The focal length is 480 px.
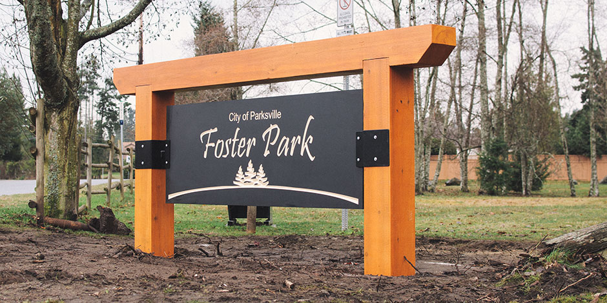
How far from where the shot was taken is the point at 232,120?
514cm

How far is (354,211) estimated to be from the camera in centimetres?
1353

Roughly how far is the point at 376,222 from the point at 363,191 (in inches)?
11.6

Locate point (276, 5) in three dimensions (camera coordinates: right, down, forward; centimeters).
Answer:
(-98, -535, 1764)

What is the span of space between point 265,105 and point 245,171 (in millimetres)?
711

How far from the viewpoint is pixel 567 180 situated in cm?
3803

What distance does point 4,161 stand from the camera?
38.5m

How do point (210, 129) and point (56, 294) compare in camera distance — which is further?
point (210, 129)

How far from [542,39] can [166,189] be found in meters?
22.6

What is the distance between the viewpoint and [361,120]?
427cm

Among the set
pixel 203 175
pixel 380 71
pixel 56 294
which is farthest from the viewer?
pixel 203 175

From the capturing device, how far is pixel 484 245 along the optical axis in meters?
6.56

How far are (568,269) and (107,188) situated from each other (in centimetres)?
1254

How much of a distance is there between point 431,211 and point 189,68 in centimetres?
985

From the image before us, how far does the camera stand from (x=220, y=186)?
202 inches

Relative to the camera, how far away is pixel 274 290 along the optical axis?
11.6 ft

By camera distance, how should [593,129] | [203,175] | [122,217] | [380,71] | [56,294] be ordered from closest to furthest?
1. [56,294]
2. [380,71]
3. [203,175]
4. [122,217]
5. [593,129]

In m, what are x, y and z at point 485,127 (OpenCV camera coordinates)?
(9.34, -1.24, 24.69)

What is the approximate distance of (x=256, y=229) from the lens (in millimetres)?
9062

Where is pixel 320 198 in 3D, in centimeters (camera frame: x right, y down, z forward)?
(16, 43, 445)

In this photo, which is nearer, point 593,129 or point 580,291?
point 580,291

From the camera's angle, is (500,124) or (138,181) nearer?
(138,181)

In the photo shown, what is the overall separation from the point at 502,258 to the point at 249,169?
3.06 meters
